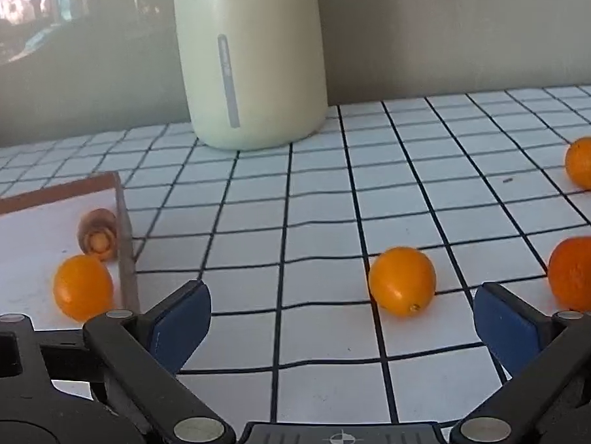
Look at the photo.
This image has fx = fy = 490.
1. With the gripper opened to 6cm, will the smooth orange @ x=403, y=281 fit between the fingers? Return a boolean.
true
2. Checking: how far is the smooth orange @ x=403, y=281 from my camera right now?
Around 21.9cm.
